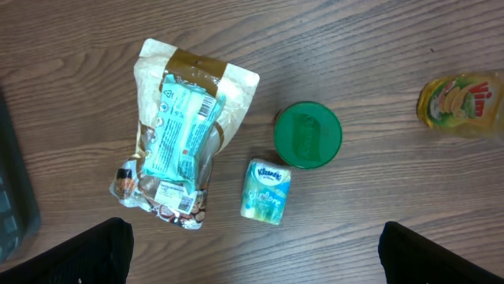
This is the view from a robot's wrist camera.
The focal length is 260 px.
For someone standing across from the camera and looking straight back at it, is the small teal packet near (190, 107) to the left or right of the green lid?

Right

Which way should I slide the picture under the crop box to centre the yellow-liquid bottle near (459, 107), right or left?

Left

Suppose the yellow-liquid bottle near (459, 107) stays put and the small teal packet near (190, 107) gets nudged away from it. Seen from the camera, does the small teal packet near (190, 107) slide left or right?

Left

